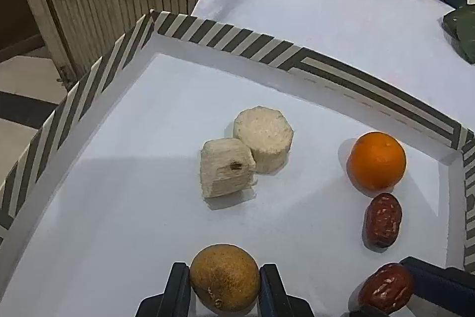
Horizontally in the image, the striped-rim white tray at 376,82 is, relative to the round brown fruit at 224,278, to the right.
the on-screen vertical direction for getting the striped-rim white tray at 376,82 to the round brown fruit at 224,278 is down
